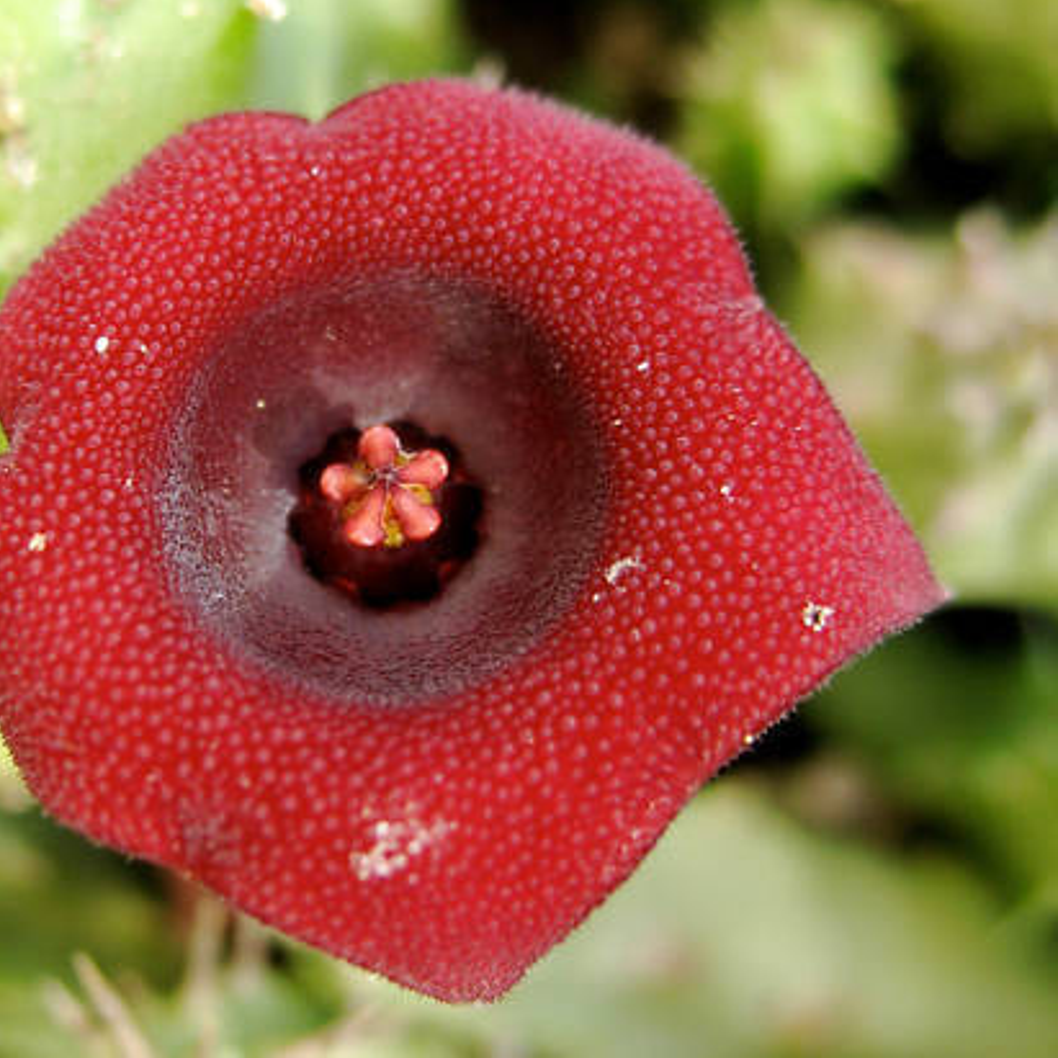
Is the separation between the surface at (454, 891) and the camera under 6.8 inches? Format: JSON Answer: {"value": true}
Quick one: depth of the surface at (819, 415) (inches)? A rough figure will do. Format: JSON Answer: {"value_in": 3}
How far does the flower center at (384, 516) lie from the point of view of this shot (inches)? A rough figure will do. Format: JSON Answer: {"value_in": 3}
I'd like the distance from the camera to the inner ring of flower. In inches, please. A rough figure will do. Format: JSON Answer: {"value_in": 3}
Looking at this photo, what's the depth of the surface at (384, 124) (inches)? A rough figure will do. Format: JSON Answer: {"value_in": 3}
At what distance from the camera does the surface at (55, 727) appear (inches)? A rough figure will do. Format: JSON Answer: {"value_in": 3}
